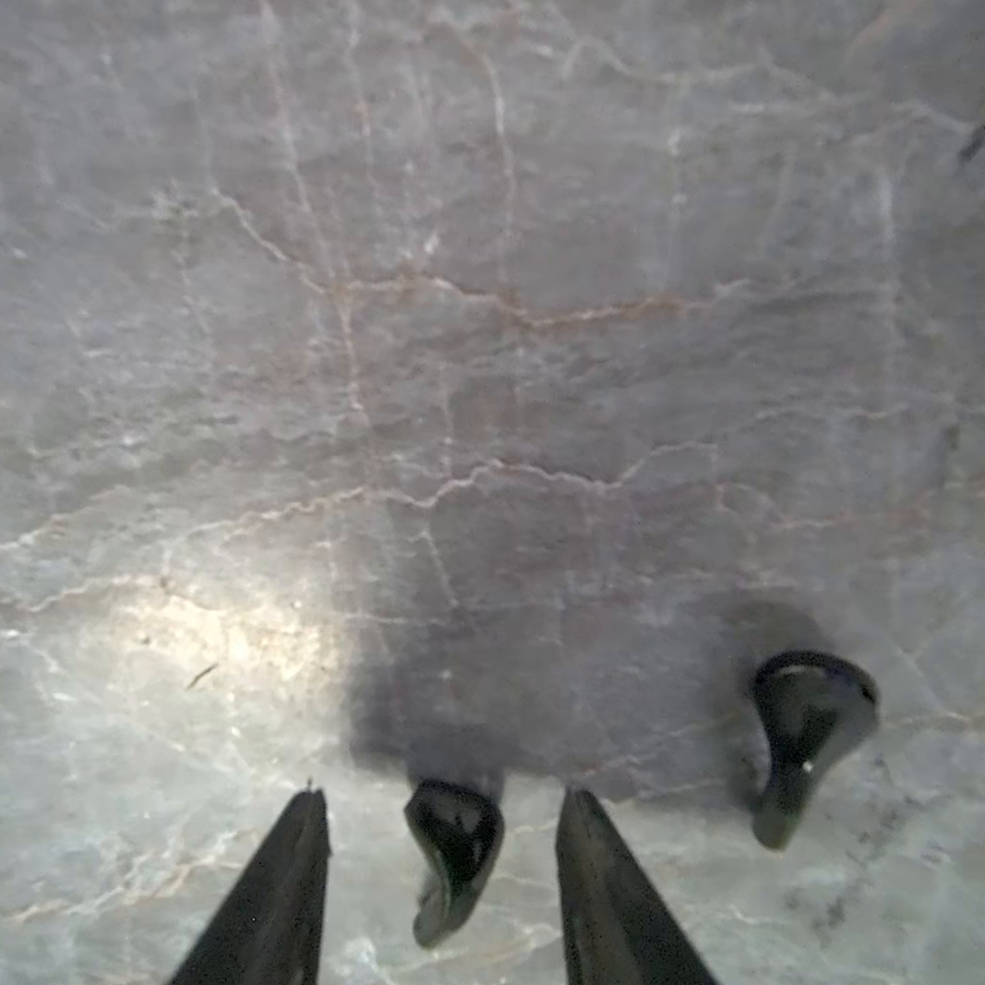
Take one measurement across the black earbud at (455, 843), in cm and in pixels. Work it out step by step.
True size ≈ 2.4 cm
Opposite edges: (451, 782), (462, 926)
Size in pixels = √((462 − 451)² + (926 − 782)²) = 144 px
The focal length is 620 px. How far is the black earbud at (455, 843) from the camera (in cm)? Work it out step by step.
Depth = focal length × true size ÷ size in pixels = 620 × 2.4 ÷ 144 = 10.3 cm
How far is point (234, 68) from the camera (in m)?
0.084
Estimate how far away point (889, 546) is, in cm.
9.2
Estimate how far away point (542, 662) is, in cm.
10.0
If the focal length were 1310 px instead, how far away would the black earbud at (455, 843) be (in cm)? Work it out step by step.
Depth = focal length × true size ÷ size in pixels = 1310 × 2.4 ÷ 144 = 21.8 cm
